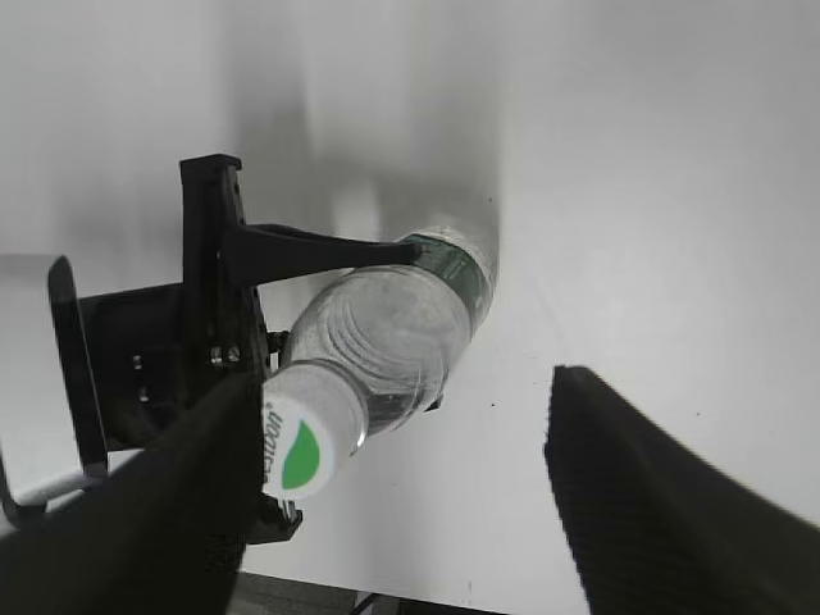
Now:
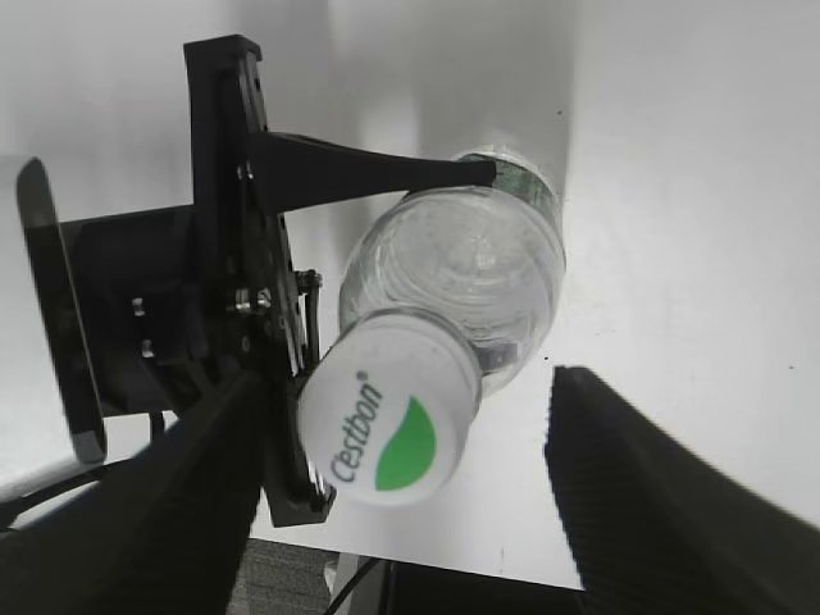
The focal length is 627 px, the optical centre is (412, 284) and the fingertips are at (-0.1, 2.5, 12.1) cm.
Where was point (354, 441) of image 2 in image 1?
[266, 453]
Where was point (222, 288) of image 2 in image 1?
[202, 347]
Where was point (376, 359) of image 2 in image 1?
[279, 393]
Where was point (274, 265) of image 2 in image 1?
[247, 328]
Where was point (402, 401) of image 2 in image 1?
[295, 424]
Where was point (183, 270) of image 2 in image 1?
[173, 334]
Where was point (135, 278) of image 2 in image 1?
[136, 340]
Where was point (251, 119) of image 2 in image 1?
[230, 216]
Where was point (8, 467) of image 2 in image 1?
[34, 476]
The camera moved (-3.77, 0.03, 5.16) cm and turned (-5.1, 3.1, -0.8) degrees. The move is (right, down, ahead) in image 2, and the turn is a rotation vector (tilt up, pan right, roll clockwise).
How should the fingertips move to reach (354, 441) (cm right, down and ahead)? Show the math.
Match in image 1: (266, 453)
Lens distortion: small
Corrected for the turn = (266, 453) rotated by (5.1, -3.1, 0.8) degrees = (231, 394)
Disparity in x = 231 - 354 = -123 px
Pixels from centre = 231 - 412 = -181 px
Depth = (focal length * move right - pixels from centre * move ahead) / disparity = (627 * (-3.77) - (-181) * 5.16) / (-123) = (-2363.79 - (-933.96)) / (-123) = -1429.83 / (-123) = 11.6 cm
Right of the camera = (x - centre x) * depth / focal length = (354 - 412) * 11.6 / 627 = -1.1 cm
Down from the camera = (y - centre y) * depth / focal length = (441 - 284) * 11.6 / 627 = 2.9 cm
Offset = (right, down, depth) - fingertips = (-1.1, 2.9, 11.6) - (-0.1, 2.5, 12.1) = (-1.0, 0.4, -0.5) cm
If I closed now, would that point be between the fingertips? yes
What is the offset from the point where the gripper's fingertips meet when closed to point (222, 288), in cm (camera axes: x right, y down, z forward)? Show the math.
Match in image 1: (202, 347)
Lens distortion: small
Corrected for the turn = (202, 347) rotated by (5.1, -3.1, 0.8) degrees = (164, 288)
Disparity in x = 164 - 222 = -58 px
Pixels from centre = 164 - 412 = -248 px
Depth = (focal length * move right - pixels from centre * move ahead) / disparity = (627 * (-3.77) - (-248) * 5.16) / (-58) = (-2363.79 - (-1279.68)) / (-58) = -1084.11 / (-58) = 18.7 cm
Right of the camera = (x - centre x) * depth / focal length = (222 - 412) * 18.7 / 627 = -5.7 cm
Down from the camera = (y - centre y) * depth / focal length = (288 - 284) * 18.7 / 627 = 0.1 cm
Offset = (right, down, depth) - fingertips = (-5.7, 0.1, 18.7) - (-0.1, 2.5, 12.1) = (-5.6, -2.4, 6.6) cm
If I closed now, would that point be between the fingertips? no
